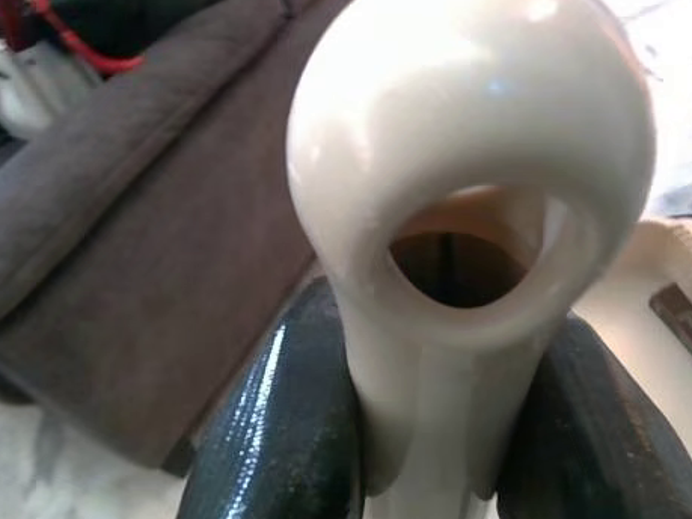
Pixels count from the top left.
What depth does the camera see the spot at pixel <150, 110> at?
approx. 0.849 m
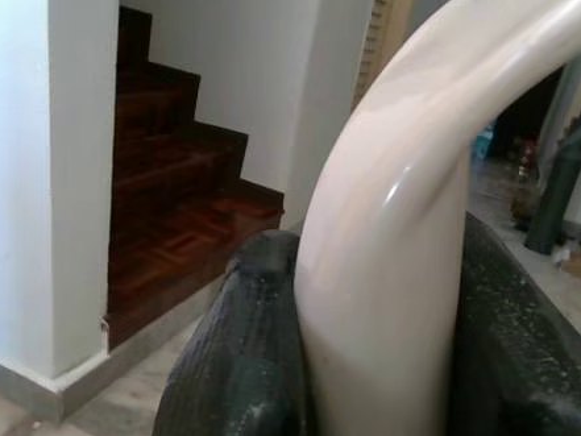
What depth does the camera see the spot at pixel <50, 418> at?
approx. 1.062 m
